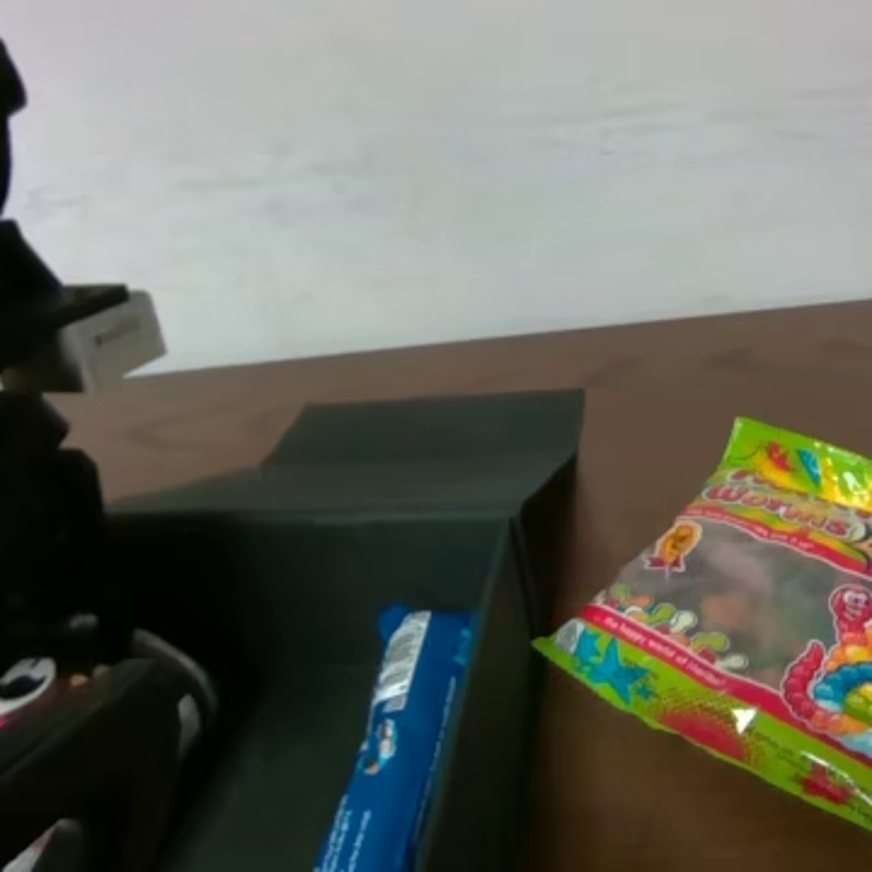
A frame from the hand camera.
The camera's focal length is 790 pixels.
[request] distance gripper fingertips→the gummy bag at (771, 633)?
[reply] 21.5 centimeters
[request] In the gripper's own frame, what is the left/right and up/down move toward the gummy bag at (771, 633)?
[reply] 8.4 centimeters to the right / 11.6 centimeters down
